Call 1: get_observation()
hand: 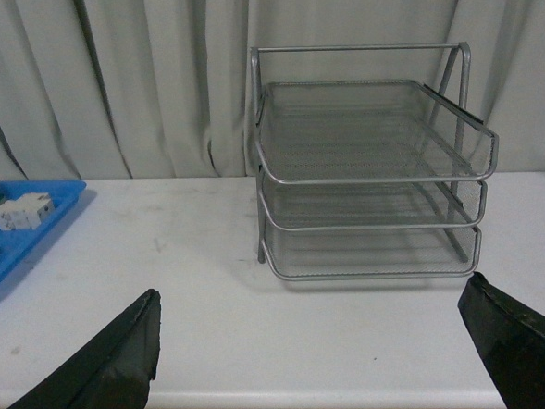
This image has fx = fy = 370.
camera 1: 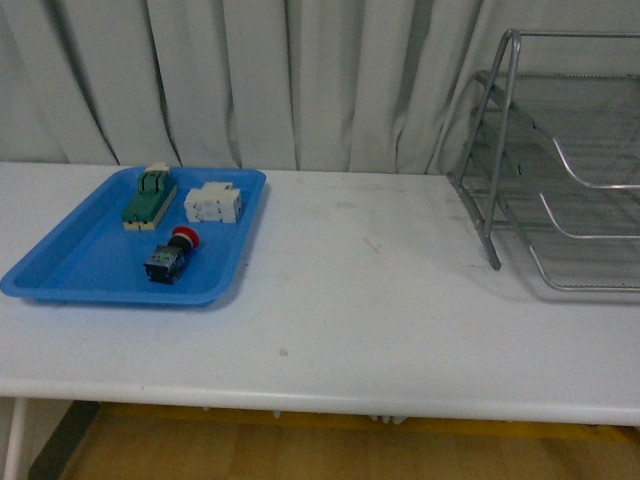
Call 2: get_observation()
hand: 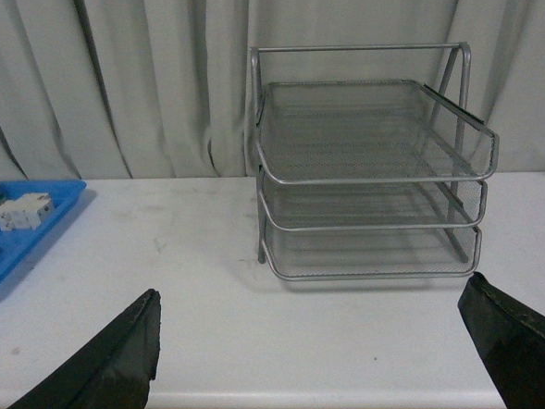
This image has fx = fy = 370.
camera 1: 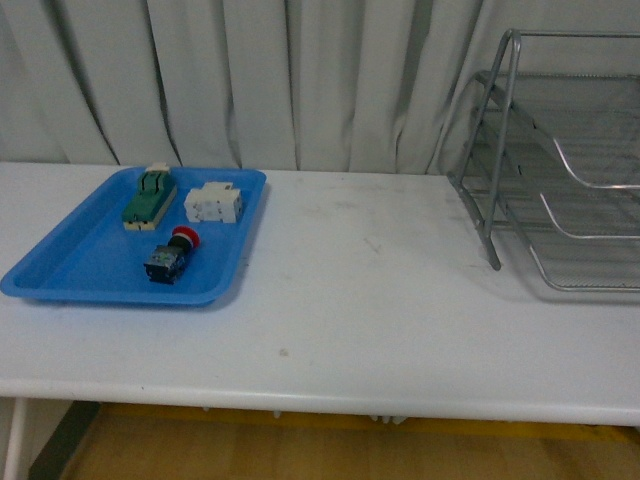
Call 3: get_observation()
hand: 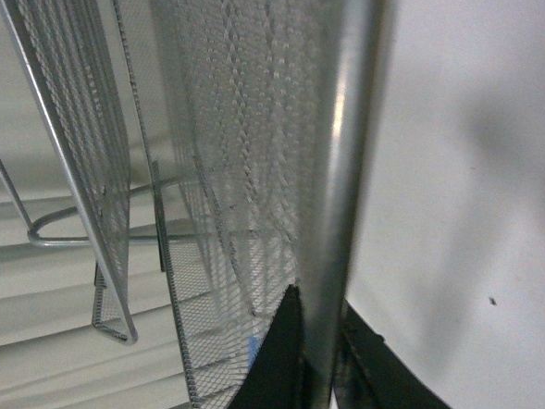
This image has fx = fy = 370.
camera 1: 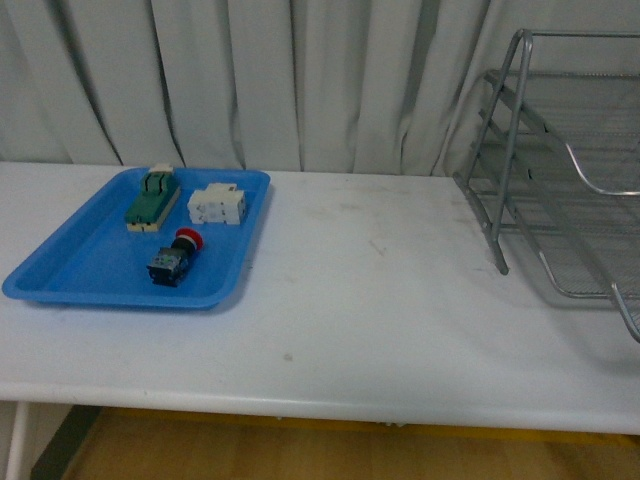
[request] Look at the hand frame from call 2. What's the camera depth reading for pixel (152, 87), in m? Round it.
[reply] 0.64 metres
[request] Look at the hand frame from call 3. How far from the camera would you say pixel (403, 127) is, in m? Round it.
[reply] 0.16 metres
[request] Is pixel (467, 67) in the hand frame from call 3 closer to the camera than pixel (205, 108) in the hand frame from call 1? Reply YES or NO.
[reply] YES
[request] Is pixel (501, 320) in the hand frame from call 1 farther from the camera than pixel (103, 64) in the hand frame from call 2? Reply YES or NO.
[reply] NO
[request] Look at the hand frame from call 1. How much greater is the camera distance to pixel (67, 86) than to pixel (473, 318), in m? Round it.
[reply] 0.53 metres
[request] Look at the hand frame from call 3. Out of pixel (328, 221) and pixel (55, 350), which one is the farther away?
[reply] pixel (55, 350)
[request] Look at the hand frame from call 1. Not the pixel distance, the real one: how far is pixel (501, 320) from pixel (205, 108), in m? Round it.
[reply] 0.64 metres
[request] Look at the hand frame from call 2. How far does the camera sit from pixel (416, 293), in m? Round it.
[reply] 0.46 metres
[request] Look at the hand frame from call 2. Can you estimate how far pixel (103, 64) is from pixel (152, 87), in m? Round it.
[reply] 0.08 metres
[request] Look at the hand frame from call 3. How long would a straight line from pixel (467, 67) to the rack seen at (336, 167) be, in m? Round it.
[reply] 0.09 metres
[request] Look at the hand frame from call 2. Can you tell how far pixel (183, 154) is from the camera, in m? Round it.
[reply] 0.70 metres
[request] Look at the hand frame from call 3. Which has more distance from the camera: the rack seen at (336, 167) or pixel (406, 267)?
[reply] pixel (406, 267)
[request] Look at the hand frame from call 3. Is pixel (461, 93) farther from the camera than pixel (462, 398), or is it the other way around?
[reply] pixel (462, 398)
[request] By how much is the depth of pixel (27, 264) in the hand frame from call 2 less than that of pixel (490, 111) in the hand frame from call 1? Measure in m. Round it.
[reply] 0.14 metres
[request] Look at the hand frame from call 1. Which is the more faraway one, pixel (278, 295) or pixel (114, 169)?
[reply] pixel (114, 169)
